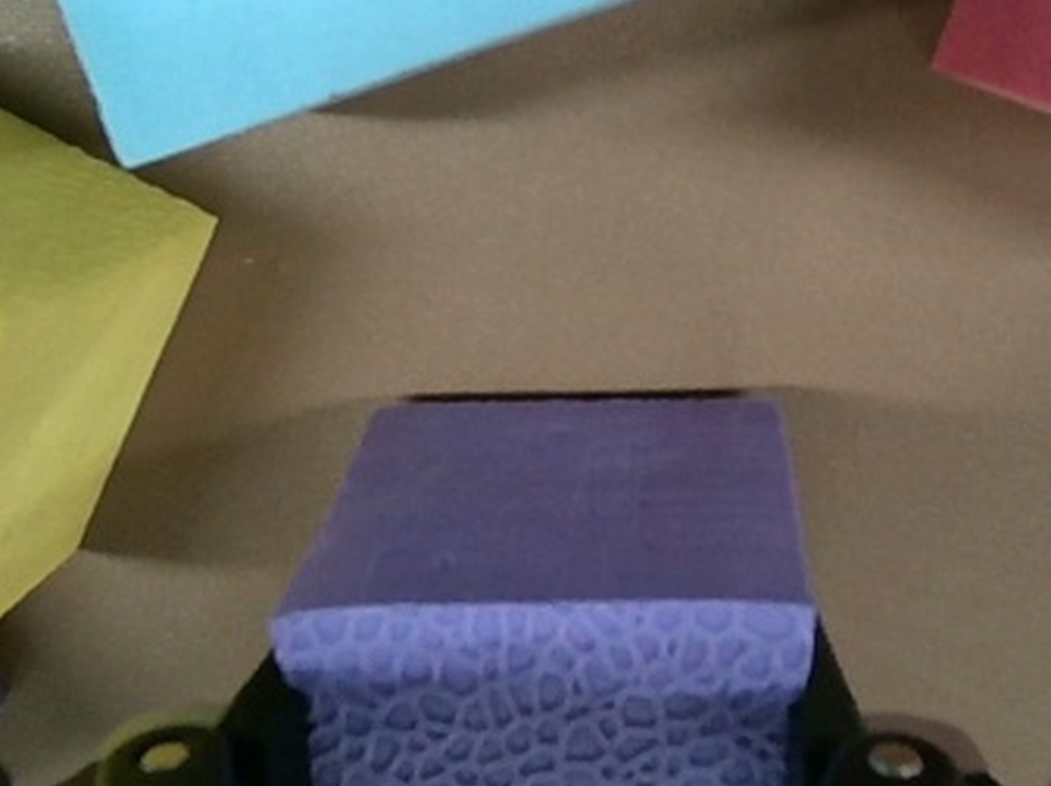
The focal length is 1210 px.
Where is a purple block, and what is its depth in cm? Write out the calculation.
Pixel: (547, 612)
Edge pixels: (301, 687), (803, 681)
Size in pixels = √((803 - 301)² + (687 - 681)²) = 502 px
True size ≈ 5.5 cm
Depth = focal length × true size / size in pixels = 1210 × 5.5 / 502 = 13.3 cm
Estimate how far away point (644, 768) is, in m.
0.132
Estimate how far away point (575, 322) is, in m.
0.186
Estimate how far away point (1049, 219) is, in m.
0.180
